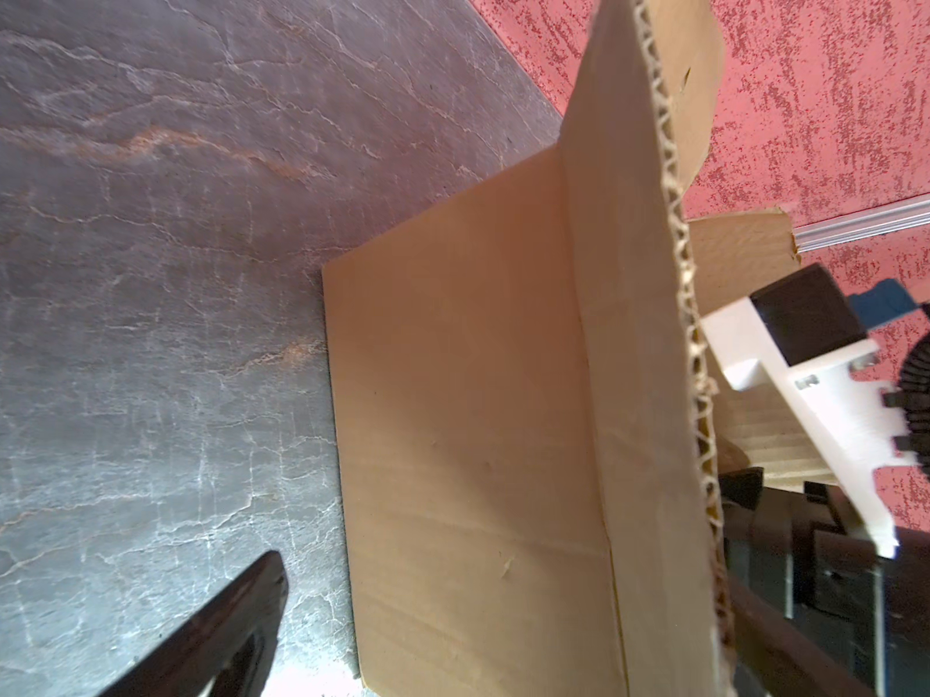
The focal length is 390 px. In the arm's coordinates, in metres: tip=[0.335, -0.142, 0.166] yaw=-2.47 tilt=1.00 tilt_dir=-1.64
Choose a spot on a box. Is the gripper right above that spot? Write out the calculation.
Box: at (475, 361)
Where the gripper would land: (251, 501)
Error right in the image ≈ 0.027 m
Error up in the image ≈ 0.054 m
Image right, in the arm's axes = (cos(yaw), sin(yaw)) = (cos(-2.47), sin(-2.47)) = (-0.783, -0.622)
Image up, in the arm's axes = (-sin(yaw), cos(yaw)) = (0.622, -0.783)
Move = error right * image right + error up * image up = 0.027 * (-0.783, -0.622) + 0.054 * (0.622, -0.783) = (0.012, -0.059) m
Goal = tip + move = (0.335, -0.142) + (0.012, -0.059) = (0.347, -0.201) m
Distance to move = sqrt(0.012^2 + (-0.059)^2) = 0.060 m
Lined up (within 0.02 m)? 0.060 >= 0.02, so no
